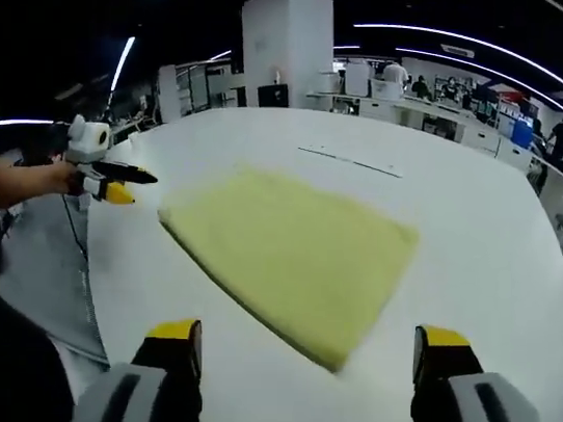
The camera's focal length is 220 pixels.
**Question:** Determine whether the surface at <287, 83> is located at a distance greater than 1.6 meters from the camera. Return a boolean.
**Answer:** true

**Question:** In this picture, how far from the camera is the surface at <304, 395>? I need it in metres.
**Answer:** 0.127

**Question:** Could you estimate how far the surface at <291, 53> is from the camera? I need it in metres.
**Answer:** 2.252

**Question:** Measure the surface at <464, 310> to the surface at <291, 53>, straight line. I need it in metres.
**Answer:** 2.969

